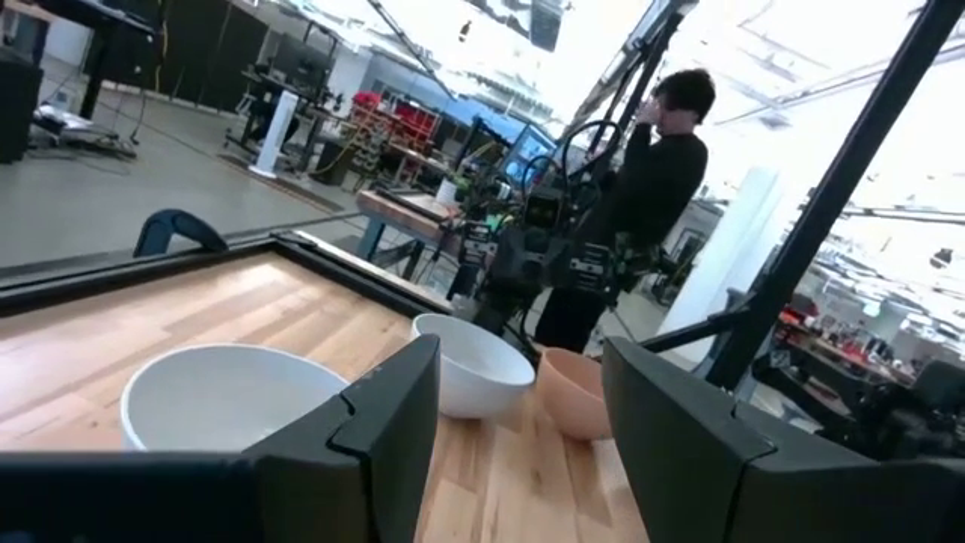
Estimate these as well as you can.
1. Estimate how much forward motion is left before the fingertips draw even with the white bowl @ x=484, y=392. Give it in mm.
321 mm.
2. vertical offset of the white bowl @ x=484, y=392 from the tool axis in the gripper frame? Give it in mm.
220 mm down.
3. how much left or right till im lined up with the white bowl @ x=484, y=392
Give it in mm.
12 mm to the left.
